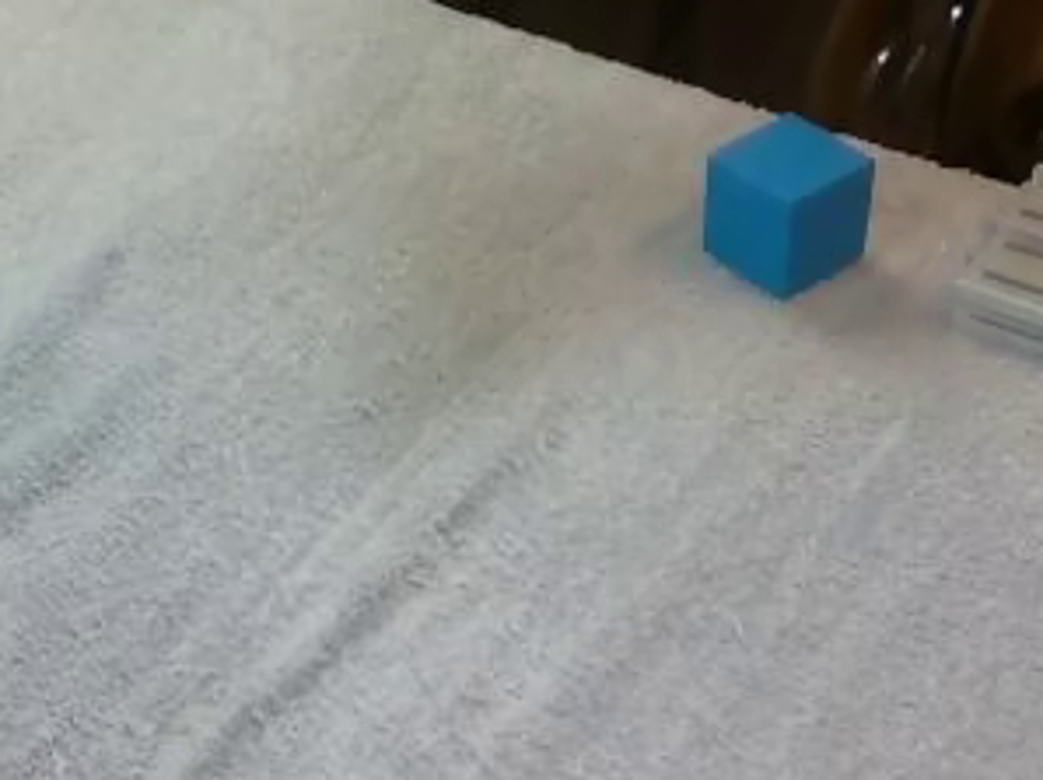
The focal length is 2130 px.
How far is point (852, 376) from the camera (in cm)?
69.6
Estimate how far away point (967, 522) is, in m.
0.640
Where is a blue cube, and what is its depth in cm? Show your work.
Pixel: (789, 187)
Opposite edges: (777, 295), (796, 118)
Size in pixels = sqrt((796 - 777)**2 + (295 - 118)**2) = 178 px
Physical size ~ 6.3 cm
Depth = focal length * physical size / size in pixels = 2130 * 6.3 / 178 = 75.4 cm
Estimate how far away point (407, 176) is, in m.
0.797
